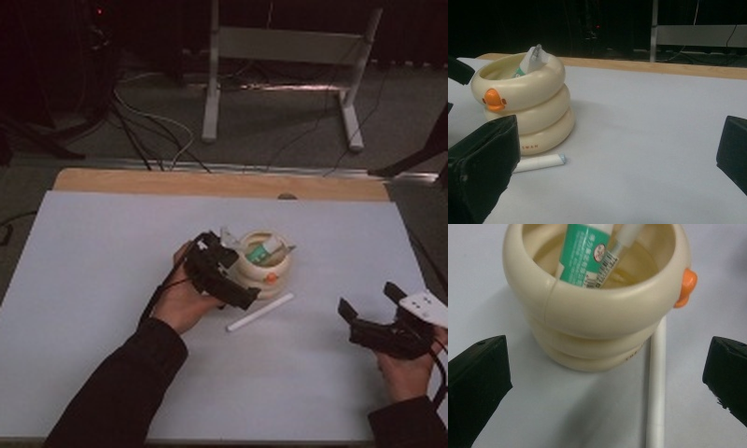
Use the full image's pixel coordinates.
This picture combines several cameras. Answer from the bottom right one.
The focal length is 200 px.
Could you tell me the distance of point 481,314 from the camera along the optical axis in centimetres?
18.5

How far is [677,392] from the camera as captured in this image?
0.566 ft

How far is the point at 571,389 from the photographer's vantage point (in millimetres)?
165

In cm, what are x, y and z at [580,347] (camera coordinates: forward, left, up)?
(11.8, 1.0, -0.7)

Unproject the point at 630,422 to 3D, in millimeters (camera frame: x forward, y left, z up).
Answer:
(159, -26, -67)

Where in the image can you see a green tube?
(584,254)

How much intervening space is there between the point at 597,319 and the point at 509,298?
0.454 ft

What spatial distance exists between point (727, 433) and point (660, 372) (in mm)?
69

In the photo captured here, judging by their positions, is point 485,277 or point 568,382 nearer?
point 568,382

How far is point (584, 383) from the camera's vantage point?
0.168 metres

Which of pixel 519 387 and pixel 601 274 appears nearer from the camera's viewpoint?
pixel 601 274

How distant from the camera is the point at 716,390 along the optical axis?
0.277ft

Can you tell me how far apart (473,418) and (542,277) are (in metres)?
0.061

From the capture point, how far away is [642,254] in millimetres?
148

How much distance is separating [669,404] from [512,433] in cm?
12.5

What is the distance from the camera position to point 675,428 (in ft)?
0.527

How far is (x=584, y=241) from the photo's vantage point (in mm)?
109
